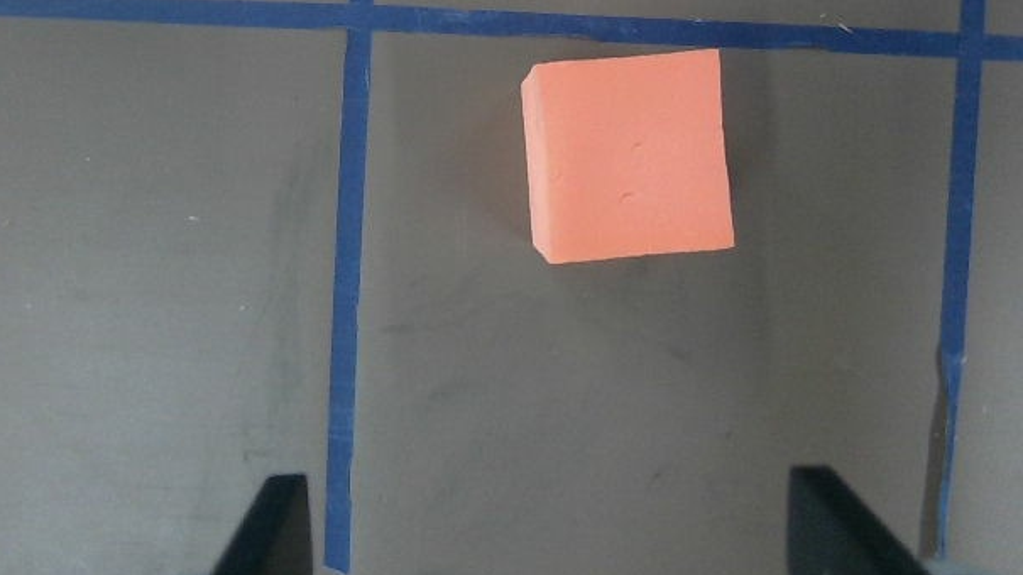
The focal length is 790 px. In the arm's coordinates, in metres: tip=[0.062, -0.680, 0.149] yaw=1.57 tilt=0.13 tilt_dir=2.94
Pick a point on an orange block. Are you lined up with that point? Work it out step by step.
Orange block: at (626, 156)
Spot straight below the gripper: (511, 363)
Gap right in the image ≈ 0.034 m
Gap up in the image ≈ 0.074 m
Image right, in the arm's axes = (cos(yaw), sin(yaw)) = (cos(1.57), sin(1.57)) = (0.001, 1.000)
Image up, in the arm's axes = (-sin(yaw), cos(yaw)) = (-1.000, 0.001)
Move = gap right * image right + gap up * image up = 0.034 * (0.001, 1.000) + 0.074 * (-1.000, 0.001) = (-0.074, 0.034) m
Goal = tip + move = (0.062, -0.680) + (-0.074, 0.034) = (-0.012, -0.646) m
Length of the move = sqrt((-0.074)^2 + 0.034^2) = 0.081 m
Lined up (within 0.02 m)? 0.081 >= 0.02, so no
